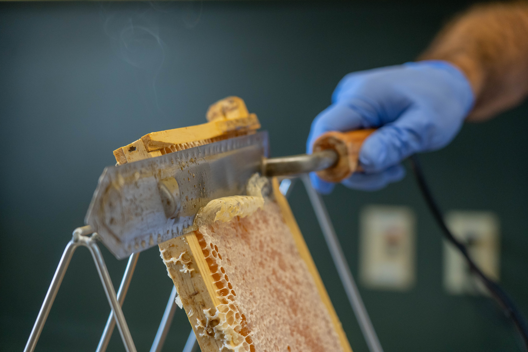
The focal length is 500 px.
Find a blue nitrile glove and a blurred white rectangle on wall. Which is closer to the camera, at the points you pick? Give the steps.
Blue nitrile glove: at (398, 117), depth ≈ 48.6 cm
Blurred white rectangle on wall: at (387, 247), depth ≈ 72.9 cm
Comparison: 48.6 < 72.9
Answer: blue nitrile glove
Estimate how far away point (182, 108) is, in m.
0.63
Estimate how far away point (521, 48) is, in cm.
59.5
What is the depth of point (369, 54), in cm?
68.8
